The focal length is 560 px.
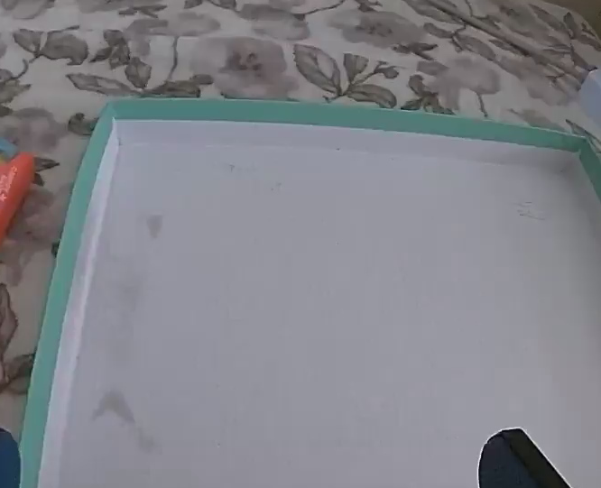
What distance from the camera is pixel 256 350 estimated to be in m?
0.24

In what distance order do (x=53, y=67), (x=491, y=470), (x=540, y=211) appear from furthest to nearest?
(x=53, y=67) > (x=540, y=211) > (x=491, y=470)

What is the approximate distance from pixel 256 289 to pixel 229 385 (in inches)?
1.98

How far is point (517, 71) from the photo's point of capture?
417mm

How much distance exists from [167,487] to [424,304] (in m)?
0.14

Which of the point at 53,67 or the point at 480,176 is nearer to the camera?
the point at 480,176

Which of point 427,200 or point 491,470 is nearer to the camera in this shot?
point 491,470

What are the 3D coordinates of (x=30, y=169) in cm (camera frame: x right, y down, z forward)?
(-14.5, -4.2, 27.3)

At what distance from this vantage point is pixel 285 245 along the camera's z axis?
0.27 meters

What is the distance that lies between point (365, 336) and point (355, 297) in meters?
0.02

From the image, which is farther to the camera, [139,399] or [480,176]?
[480,176]

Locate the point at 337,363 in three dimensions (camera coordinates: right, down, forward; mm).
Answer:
(17, 52, 238)

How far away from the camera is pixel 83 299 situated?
0.788ft

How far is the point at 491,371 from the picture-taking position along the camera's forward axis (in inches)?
9.63

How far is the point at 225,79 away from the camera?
0.35 metres

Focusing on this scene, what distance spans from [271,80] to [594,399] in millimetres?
275

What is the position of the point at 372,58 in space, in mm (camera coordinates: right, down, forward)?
(55, -138, 395)

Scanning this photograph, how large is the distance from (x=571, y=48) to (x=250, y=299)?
41.8 cm

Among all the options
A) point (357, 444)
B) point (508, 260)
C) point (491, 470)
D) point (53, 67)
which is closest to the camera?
point (491, 470)

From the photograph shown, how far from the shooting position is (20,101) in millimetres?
326

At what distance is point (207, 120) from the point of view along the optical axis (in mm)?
300

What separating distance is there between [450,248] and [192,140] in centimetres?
15.4

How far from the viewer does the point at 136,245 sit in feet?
0.86
